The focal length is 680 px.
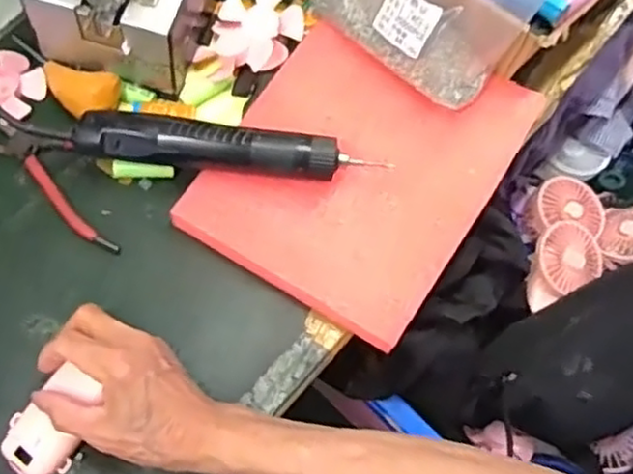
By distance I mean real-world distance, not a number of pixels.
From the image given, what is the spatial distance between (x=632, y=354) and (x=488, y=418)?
0.150m

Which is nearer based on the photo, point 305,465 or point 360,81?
point 305,465

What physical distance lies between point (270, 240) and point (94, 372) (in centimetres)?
18.0

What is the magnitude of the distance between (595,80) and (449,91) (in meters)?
0.351

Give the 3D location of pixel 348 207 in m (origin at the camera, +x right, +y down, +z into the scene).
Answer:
(0.022, -0.022, 0.541)

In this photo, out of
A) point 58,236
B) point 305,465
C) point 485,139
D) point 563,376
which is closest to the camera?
point 305,465

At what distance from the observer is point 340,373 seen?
25.93 inches

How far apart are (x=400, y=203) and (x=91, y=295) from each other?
24.6 centimetres

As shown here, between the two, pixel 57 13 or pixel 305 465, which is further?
pixel 57 13

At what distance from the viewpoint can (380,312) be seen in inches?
20.07

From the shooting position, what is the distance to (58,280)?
1.610 feet

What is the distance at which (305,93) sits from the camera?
578mm

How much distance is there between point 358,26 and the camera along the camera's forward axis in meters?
0.586

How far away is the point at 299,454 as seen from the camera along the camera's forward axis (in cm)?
41.6

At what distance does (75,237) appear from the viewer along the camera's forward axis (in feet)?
1.659

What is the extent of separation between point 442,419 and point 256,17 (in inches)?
16.48

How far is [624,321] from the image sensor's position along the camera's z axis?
2.362ft

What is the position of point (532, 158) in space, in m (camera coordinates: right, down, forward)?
(0.254, -0.091, 0.883)

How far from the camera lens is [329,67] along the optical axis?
58.8 centimetres

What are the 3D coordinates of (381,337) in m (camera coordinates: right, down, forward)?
(0.045, 0.074, 0.502)

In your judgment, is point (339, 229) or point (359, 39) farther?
point (359, 39)

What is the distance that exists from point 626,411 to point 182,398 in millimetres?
504

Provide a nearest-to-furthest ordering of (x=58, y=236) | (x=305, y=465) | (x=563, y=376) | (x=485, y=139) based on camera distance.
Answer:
1. (x=305, y=465)
2. (x=58, y=236)
3. (x=485, y=139)
4. (x=563, y=376)
